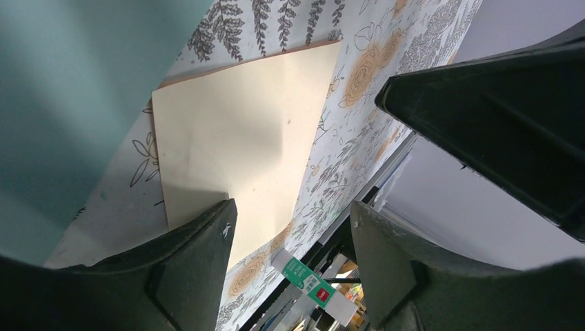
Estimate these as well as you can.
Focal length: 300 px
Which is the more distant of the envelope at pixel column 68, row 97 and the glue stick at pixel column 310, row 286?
glue stick
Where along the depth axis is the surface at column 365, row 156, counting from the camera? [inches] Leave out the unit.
13.8
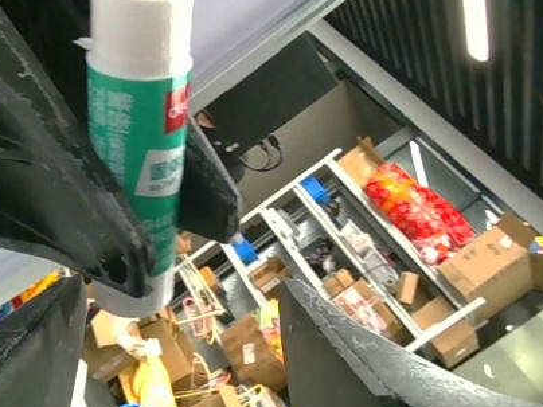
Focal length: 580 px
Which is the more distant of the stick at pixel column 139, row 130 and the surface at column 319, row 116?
surface at column 319, row 116
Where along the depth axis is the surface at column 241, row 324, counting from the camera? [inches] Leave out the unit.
156.3
